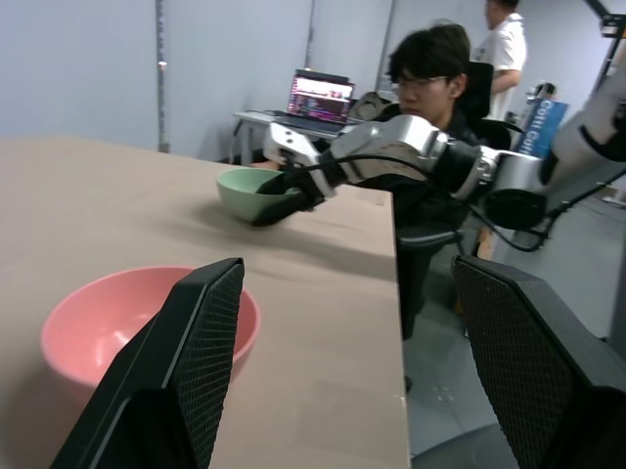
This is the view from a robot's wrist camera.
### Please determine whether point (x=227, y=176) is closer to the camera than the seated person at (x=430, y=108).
Yes.

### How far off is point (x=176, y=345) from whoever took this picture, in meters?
Approx. 0.063 meters.

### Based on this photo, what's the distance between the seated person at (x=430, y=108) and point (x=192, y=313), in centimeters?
Approx. 97.3 centimeters.

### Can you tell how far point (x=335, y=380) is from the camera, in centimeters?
Approx. 30.1 centimeters.

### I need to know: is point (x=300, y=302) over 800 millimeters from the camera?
No.

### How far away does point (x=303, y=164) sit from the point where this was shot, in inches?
Approx. 19.6 inches.

